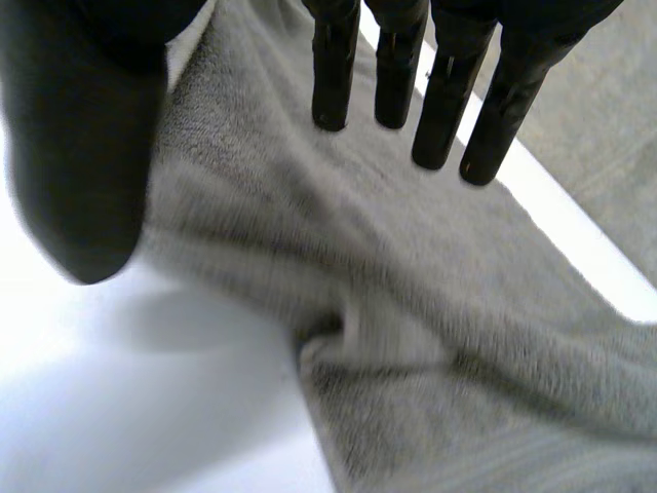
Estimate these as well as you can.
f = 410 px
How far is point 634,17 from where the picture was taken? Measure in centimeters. approx. 57.0cm
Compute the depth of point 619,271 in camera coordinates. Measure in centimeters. approx. 53.4cm
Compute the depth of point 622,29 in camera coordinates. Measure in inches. approx. 22.8in
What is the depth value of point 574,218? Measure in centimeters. approx. 58.6cm
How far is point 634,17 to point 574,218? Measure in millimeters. approx. 293mm
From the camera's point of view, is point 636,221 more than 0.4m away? yes
